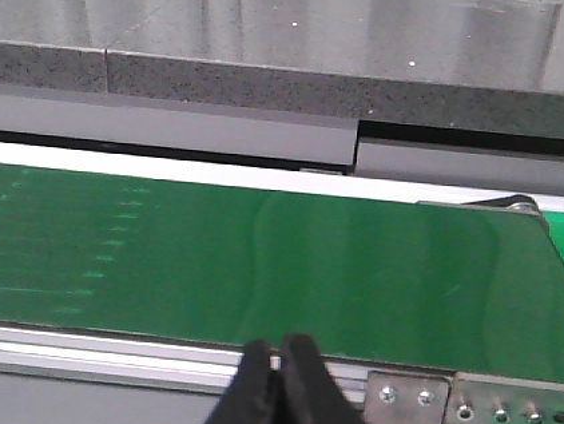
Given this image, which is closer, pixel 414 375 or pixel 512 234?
pixel 414 375

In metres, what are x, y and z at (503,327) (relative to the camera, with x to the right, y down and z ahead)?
(0.101, 0.053, 0.304)

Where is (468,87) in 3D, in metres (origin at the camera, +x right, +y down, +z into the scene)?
(0.153, -0.102, 0.544)

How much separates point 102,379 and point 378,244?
0.159 m

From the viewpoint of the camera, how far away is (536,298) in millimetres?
327

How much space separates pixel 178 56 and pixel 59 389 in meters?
0.322

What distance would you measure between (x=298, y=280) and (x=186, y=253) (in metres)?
0.061

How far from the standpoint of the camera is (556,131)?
555 millimetres

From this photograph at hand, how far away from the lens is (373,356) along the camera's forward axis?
0.915 ft

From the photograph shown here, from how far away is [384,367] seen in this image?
0.277 metres

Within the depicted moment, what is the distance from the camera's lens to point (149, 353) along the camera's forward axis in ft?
0.920

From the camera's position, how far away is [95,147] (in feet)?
1.998

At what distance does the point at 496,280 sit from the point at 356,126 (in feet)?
0.889

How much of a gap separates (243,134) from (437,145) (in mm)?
175

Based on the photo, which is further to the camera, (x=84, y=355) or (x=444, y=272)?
(x=444, y=272)

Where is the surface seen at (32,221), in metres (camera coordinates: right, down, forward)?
(-0.135, 0.005, 0.356)

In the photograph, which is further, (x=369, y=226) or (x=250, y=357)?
(x=369, y=226)

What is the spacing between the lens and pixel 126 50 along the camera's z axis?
56.1 cm

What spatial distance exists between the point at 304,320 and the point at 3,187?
8.03 inches

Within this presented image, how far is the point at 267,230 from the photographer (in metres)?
0.364

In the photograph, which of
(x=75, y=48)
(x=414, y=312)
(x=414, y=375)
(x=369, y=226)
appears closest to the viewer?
(x=414, y=375)

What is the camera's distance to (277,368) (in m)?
0.104

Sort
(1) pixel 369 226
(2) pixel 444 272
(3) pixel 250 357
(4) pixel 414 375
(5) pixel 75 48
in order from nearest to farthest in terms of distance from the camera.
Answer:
(3) pixel 250 357 → (4) pixel 414 375 → (2) pixel 444 272 → (1) pixel 369 226 → (5) pixel 75 48
